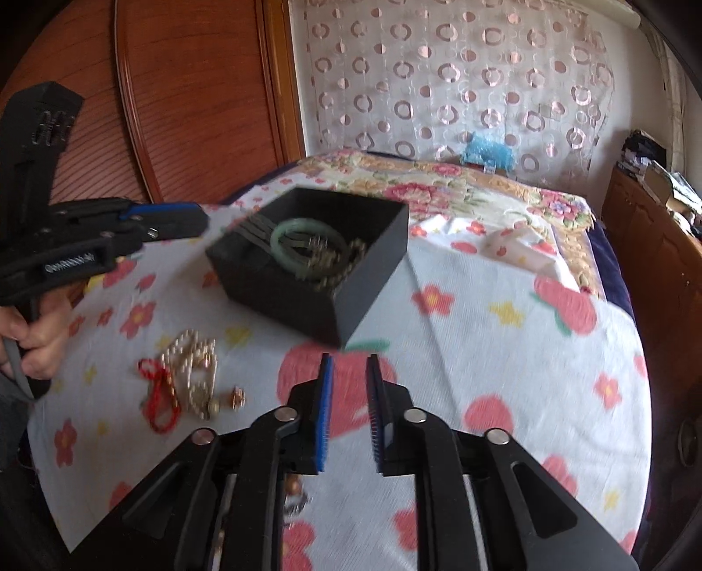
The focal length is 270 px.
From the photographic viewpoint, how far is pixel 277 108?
1.065m

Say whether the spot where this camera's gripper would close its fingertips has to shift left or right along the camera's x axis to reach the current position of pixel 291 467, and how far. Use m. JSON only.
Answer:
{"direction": "left", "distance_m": 0.018}

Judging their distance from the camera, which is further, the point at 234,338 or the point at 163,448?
the point at 234,338

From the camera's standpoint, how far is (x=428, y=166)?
1168 mm

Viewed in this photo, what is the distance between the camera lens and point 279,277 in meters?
0.162

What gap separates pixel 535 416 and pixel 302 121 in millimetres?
2473

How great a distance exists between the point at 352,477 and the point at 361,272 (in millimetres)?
124

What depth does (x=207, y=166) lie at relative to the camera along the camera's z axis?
0.875 meters

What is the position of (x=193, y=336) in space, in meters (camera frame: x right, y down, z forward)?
(-0.135, 0.035, 0.204)

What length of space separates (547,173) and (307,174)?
1.599 m

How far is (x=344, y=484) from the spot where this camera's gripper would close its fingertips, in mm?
67

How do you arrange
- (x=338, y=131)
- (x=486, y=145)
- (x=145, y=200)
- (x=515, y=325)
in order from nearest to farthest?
(x=515, y=325) < (x=145, y=200) < (x=486, y=145) < (x=338, y=131)

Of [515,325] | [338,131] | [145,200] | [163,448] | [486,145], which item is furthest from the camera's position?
[338,131]

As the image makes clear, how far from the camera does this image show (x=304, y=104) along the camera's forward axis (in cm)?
182.8

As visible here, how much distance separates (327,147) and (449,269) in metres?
2.221

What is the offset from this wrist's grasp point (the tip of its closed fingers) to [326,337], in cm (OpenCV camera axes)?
(-1.7, -0.9, 5.3)

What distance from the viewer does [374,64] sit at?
1.403 metres

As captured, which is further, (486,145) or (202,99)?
(486,145)

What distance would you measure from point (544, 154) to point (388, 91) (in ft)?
3.870

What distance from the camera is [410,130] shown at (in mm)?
1680

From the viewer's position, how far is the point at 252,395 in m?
0.166

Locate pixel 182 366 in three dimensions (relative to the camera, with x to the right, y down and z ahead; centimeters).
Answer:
(-13.2, 5.6, 17.9)

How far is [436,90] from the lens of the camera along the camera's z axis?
4.548 ft

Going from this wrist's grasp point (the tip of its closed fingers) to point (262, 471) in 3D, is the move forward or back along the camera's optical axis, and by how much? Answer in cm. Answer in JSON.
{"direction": "back", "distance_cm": 7.4}

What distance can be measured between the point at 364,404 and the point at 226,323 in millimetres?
136

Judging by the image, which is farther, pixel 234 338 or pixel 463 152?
pixel 463 152

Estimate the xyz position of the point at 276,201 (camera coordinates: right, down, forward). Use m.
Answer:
(-0.073, -0.094, 0.250)
